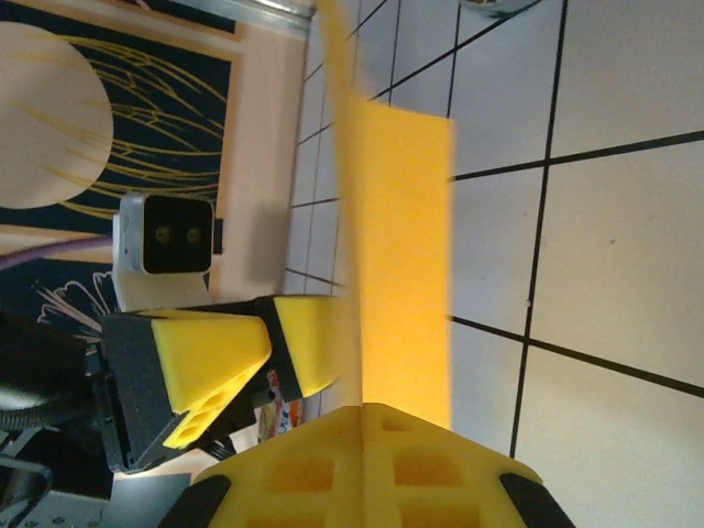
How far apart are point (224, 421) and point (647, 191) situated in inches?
8.66

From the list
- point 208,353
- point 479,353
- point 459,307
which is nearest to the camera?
point 208,353

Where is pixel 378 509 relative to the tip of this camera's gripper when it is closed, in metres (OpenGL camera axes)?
(0.001, 0.004, 0.038)

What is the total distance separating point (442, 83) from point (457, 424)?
25.4 centimetres

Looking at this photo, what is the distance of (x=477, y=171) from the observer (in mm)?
293

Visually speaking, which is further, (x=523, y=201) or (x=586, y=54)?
(x=523, y=201)

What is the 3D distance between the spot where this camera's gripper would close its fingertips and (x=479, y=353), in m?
0.203

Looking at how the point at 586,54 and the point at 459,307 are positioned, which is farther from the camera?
the point at 459,307

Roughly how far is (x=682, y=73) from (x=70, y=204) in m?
0.727

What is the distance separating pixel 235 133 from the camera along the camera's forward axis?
729mm

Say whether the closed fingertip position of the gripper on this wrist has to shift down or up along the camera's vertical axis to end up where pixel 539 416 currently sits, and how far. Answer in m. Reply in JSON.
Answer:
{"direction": "down", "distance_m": 0.045}

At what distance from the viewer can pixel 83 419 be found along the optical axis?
0.239 meters

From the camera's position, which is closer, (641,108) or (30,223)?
(641,108)

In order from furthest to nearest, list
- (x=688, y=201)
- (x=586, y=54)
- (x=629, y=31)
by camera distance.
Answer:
(x=586, y=54), (x=629, y=31), (x=688, y=201)

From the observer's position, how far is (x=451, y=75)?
1.079ft

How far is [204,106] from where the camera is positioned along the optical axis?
2.320ft

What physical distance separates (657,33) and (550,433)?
19.5 cm

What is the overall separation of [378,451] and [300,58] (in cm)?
79.7

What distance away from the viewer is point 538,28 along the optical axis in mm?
253

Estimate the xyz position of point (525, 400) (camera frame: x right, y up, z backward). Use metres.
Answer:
(0.097, -0.074, -0.241)

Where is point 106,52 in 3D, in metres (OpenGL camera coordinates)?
(-0.369, 0.325, -0.646)

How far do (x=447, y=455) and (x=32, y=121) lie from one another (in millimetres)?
766

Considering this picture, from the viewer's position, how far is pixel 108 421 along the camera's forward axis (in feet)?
0.598

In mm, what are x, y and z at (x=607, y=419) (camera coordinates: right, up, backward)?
(117, -69, -197)

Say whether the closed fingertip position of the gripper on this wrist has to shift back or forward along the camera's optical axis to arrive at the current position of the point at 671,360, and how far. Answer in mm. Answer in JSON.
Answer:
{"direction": "forward", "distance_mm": 82}

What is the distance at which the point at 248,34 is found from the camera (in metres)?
0.722

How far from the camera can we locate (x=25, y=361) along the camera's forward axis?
0.217 m
